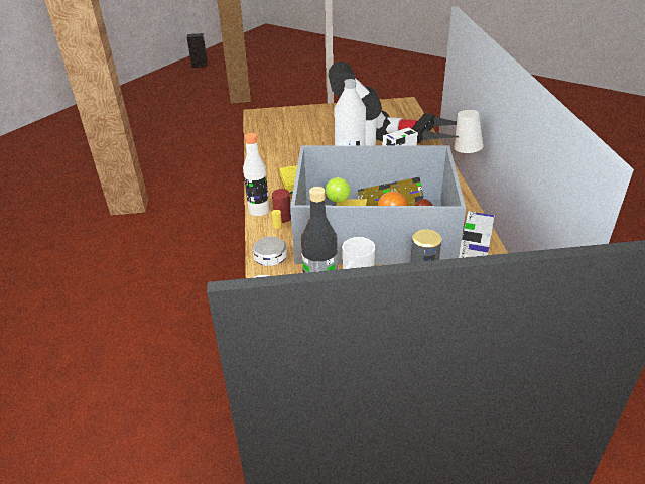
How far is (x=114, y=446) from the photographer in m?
1.769

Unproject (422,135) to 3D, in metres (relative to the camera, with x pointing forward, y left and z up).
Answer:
(1.809, -0.313, 0.332)

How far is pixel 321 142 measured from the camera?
1.948 metres

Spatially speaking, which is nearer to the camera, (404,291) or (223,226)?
(404,291)

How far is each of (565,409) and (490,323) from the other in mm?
291

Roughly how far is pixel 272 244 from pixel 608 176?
77.0 centimetres

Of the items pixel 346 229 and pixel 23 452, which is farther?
pixel 23 452

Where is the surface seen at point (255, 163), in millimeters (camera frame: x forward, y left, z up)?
(1523, 176, 206)

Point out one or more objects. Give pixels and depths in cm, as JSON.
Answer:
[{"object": "can", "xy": [269, 251], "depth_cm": 142.6}, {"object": "box", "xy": [476, 235], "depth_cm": 138.4}, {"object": "bottle", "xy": [255, 178], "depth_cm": 154.1}, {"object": "cylinder", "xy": [282, 204], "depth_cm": 154.4}]

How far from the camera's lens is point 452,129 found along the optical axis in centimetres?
217.3

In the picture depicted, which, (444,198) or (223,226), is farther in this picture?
(223,226)

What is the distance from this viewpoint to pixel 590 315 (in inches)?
33.97

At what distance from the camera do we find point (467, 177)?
2.053 m

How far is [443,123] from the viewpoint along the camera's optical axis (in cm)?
187.3

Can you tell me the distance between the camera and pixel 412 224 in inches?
53.05

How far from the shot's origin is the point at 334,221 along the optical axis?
1354 millimetres

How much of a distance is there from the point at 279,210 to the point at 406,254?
37.0 cm

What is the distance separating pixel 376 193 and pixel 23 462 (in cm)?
131.9
